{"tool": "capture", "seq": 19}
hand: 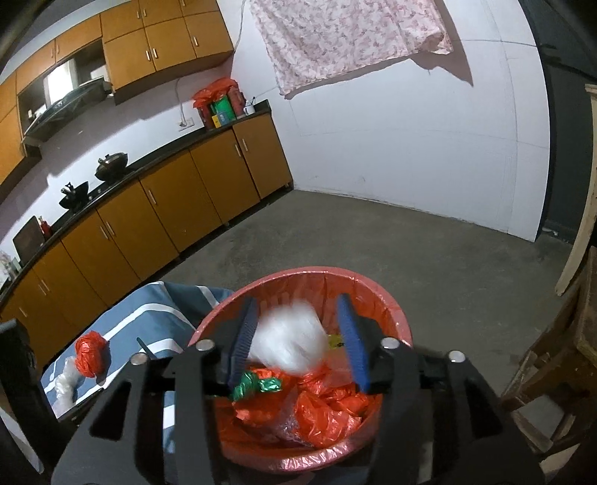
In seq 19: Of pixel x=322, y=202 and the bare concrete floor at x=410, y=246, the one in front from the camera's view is the bare concrete floor at x=410, y=246.
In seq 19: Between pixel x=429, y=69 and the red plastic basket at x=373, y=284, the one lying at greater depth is pixel x=429, y=69.
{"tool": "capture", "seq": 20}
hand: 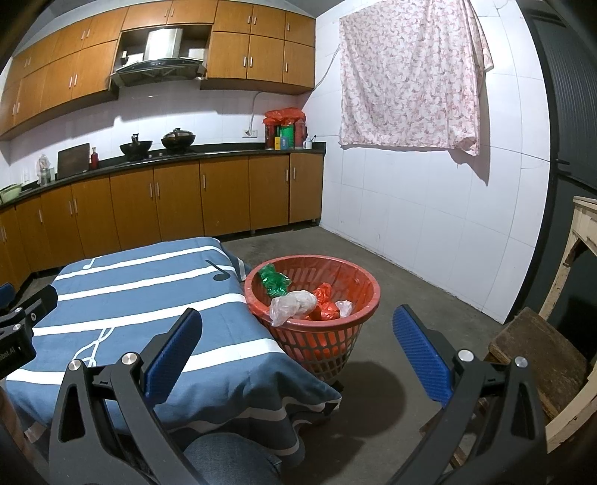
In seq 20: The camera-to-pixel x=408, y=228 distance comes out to 144 centimetres.
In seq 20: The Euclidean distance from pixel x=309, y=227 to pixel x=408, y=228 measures 108 centimetres.
